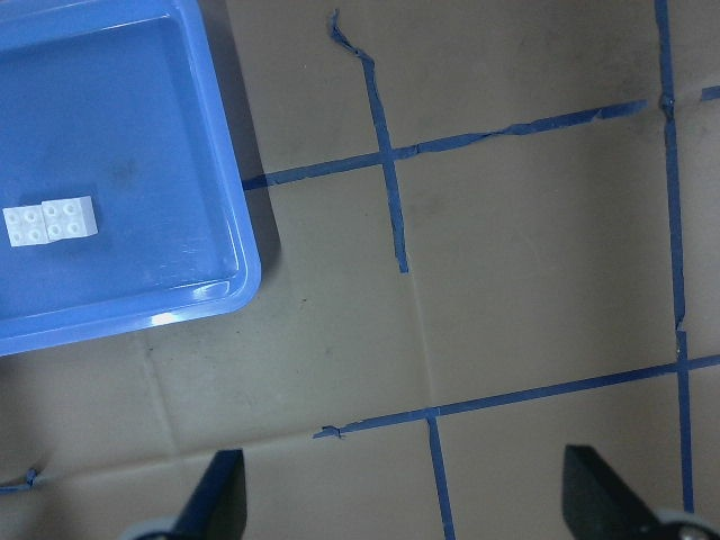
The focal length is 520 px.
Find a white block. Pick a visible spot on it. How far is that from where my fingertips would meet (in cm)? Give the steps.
Where the fingertips would meet: at (400, 458), depth: about 16.0 cm
White block: at (24, 222), depth: about 42.7 cm
Ahead = object depth - fingertip depth = 42.7 - 16.0 = 26.7 cm
Right of the fingertips: about -28.8 cm
Down from the fingertips: about -9.7 cm
Distance = sqrt(ahead^2 + right^2 + down^2) = sqrt(26.7^2 + (-28.8)^2 + (-9.7)^2) = 40.5 cm
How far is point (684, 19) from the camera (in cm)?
41.7
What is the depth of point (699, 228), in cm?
45.4
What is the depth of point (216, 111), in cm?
40.0
